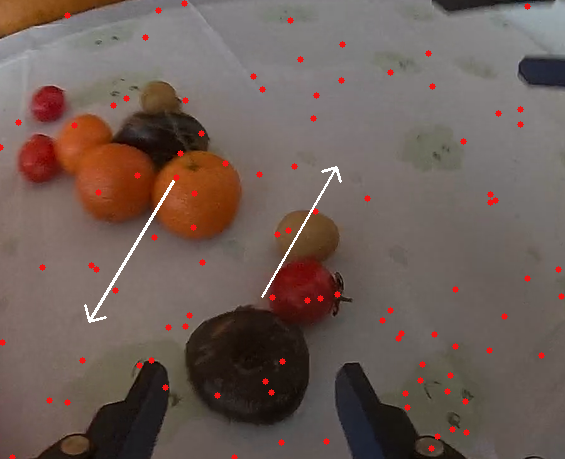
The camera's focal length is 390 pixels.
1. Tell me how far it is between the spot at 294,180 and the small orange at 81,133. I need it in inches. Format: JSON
{"result_in": 4.8}
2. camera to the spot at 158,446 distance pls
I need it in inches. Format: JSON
{"result_in": 4.9}
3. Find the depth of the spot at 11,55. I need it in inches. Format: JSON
{"result_in": 11.0}
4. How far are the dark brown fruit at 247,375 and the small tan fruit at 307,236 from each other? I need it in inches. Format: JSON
{"result_in": 2.7}
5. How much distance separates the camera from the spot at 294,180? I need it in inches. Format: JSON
{"result_in": 8.5}
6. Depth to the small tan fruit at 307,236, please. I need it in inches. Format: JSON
{"result_in": 6.8}
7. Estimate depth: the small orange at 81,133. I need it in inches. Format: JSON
{"result_in": 7.2}
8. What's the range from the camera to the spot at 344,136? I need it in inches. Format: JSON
{"result_in": 9.7}
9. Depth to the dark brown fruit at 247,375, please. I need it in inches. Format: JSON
{"result_in": 5.0}
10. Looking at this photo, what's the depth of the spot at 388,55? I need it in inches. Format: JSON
{"result_in": 13.0}
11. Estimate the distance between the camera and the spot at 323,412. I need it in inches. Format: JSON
{"result_in": 5.6}
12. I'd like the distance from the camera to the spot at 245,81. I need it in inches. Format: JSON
{"result_in": 10.7}
